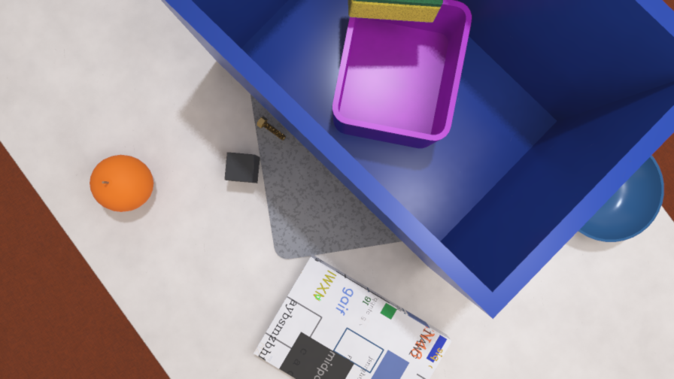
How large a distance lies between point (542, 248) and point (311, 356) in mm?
313

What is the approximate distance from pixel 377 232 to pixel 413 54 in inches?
9.06

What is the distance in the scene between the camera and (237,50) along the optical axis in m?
0.315

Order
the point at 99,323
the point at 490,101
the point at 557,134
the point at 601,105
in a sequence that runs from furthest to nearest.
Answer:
the point at 99,323
the point at 490,101
the point at 557,134
the point at 601,105

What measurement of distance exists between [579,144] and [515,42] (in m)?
0.140

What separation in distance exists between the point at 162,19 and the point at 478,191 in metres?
0.461

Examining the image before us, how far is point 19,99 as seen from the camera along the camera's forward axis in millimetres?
539

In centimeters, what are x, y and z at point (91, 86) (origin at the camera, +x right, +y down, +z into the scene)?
(-31.6, -13.3, 53.9)

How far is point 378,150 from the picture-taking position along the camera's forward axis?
0.531m

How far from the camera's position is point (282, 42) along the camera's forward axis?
1.749ft

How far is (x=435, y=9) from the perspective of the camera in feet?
1.408

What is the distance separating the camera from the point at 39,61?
1.771 ft

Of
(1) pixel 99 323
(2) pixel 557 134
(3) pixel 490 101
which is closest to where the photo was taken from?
(2) pixel 557 134

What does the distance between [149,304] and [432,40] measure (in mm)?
493

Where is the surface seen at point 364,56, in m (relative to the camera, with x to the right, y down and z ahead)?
(0.035, -0.169, 0.529)

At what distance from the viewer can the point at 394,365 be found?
50.7 centimetres

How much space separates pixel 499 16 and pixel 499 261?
10.76 inches

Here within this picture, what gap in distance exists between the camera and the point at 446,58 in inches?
20.55

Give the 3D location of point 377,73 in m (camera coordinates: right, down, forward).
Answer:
(0.052, -0.147, 0.529)

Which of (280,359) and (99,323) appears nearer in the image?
(280,359)

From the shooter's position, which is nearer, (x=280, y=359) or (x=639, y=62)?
(x=639, y=62)

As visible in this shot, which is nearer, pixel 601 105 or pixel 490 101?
pixel 601 105

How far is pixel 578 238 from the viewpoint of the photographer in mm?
533
